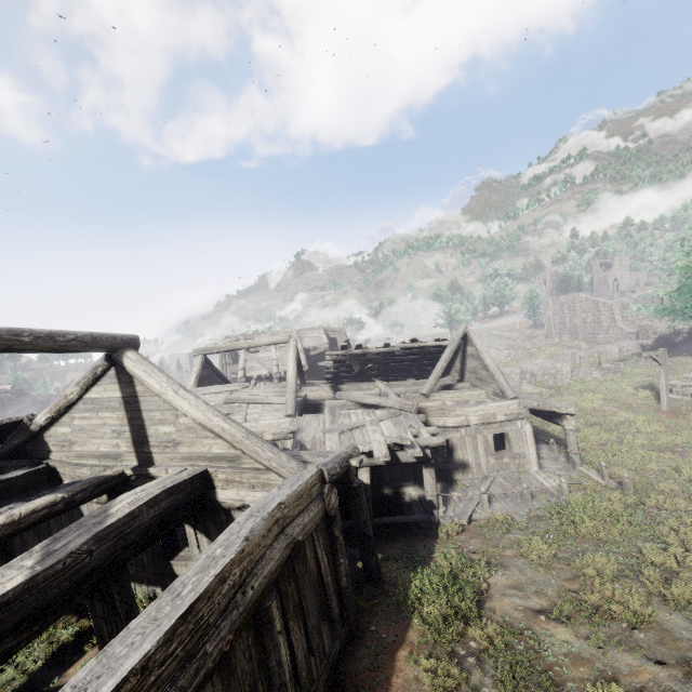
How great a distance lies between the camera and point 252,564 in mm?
4184

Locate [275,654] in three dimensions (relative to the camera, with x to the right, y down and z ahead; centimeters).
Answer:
(-87, 379, 425)

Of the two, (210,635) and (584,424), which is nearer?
(210,635)

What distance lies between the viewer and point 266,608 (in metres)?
4.21

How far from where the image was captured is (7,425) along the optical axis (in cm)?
789

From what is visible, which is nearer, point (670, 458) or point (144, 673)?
point (144, 673)

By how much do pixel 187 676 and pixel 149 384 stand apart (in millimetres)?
5355

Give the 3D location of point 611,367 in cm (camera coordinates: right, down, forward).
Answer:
(2363, 188, 3080)

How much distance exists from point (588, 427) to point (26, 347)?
2233cm

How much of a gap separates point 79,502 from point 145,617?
4636mm

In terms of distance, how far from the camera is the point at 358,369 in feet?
66.1

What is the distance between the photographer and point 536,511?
1171cm

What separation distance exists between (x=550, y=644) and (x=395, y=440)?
19.1 ft

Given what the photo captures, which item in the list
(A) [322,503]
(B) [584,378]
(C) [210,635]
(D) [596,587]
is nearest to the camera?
(C) [210,635]

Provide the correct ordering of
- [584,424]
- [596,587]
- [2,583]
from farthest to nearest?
[584,424] → [596,587] → [2,583]

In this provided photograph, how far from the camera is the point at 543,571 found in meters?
8.20

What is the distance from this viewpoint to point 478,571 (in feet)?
27.9

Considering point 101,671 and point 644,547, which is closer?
point 101,671

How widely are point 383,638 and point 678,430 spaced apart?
60.7 ft

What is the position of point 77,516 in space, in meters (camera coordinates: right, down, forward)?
(-6.34, 4.02, 8.16)

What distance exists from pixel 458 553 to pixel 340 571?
507 centimetres

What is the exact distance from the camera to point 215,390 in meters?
15.2

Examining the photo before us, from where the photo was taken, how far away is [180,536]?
13477 mm
